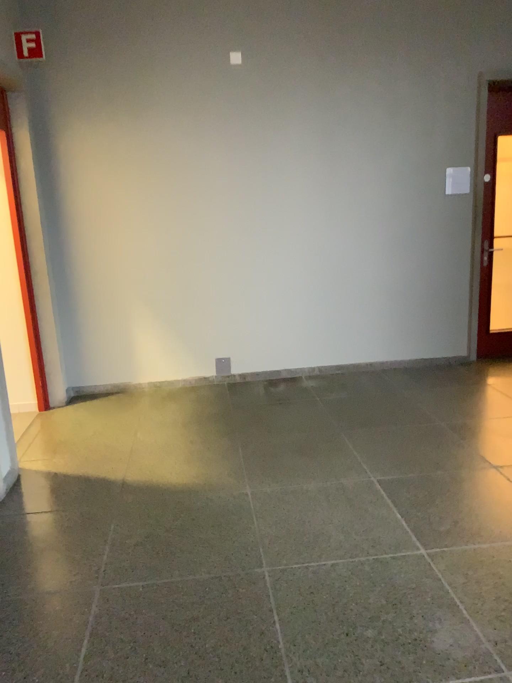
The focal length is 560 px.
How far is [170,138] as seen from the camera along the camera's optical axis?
450cm

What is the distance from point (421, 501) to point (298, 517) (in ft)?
2.04

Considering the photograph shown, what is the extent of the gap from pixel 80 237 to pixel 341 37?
8.67 ft

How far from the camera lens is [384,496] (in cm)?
287

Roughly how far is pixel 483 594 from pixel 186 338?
324cm

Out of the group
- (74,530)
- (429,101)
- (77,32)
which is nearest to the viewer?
(74,530)

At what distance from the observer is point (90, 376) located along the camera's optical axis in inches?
191

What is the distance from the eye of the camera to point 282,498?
9.56ft

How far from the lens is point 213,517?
2.77 m

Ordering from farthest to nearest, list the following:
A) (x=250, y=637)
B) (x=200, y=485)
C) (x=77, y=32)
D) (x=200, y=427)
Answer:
1. (x=77, y=32)
2. (x=200, y=427)
3. (x=200, y=485)
4. (x=250, y=637)

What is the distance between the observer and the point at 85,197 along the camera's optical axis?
452 centimetres

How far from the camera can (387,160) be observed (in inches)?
187

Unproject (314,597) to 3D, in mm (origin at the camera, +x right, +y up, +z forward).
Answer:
(229, -1008, 2158)

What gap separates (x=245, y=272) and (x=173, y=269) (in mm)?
608

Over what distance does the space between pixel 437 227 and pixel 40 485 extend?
374 centimetres

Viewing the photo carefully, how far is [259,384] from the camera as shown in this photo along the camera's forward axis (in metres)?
4.82

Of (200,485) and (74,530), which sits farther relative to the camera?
(200,485)

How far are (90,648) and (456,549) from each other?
1.50 meters

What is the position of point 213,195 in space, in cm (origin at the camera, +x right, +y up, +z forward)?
(-34, 115, 464)

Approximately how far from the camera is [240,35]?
4.42m

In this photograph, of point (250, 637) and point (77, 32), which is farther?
point (77, 32)

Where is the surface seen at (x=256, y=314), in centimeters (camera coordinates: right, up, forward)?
(1, 17, 489)

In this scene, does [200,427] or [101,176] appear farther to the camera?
[101,176]
